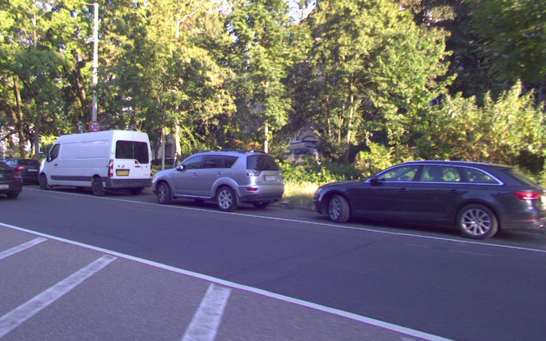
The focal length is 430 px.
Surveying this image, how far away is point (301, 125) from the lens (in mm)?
23300

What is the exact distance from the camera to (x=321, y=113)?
71.7ft

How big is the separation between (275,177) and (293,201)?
5.39 ft

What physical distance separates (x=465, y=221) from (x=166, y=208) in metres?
8.29

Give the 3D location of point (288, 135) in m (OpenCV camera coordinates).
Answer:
(0.79, -1.88, 23.62)

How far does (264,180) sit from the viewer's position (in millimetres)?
11556

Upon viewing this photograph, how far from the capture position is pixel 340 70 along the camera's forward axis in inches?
848

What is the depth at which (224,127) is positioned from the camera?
24.5m

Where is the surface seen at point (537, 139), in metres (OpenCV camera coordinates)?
(7.75, -0.92, 13.73)

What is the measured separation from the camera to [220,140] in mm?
26089

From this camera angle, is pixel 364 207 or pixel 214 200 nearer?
pixel 364 207

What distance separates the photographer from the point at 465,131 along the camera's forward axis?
14578mm

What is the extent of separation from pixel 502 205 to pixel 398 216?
1.84 m

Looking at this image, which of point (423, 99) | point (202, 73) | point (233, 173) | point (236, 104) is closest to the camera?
point (233, 173)

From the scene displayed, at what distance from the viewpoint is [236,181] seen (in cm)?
1153

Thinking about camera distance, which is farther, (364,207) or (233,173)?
(233,173)

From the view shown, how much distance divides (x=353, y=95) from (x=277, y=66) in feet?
24.4

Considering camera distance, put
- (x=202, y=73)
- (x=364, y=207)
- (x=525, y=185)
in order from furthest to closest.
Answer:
(x=202, y=73) → (x=364, y=207) → (x=525, y=185)

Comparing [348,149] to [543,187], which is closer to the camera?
[543,187]

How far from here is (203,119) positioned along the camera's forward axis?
24255 millimetres

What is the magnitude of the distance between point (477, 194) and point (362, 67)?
1010 centimetres

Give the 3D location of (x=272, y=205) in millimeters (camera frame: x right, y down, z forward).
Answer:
(-54, 930, 11870)

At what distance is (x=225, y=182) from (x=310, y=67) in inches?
340
